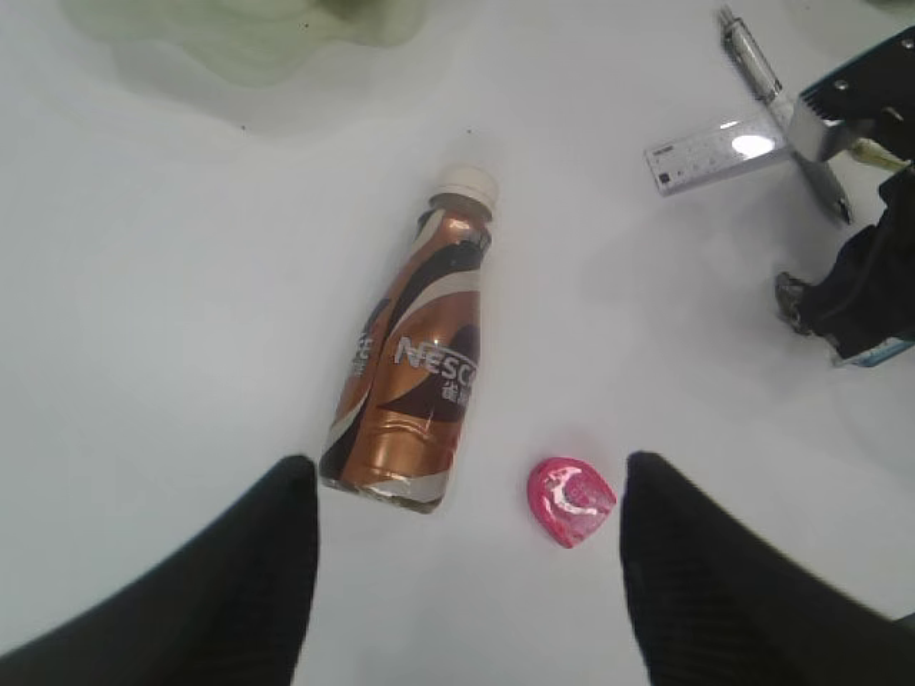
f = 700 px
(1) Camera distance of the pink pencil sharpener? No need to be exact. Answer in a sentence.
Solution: Its depth is about 14 inches.
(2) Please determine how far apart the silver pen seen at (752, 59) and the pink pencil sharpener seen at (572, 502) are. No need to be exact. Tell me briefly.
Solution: Just about 11 inches.
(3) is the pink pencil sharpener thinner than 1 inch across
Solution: No
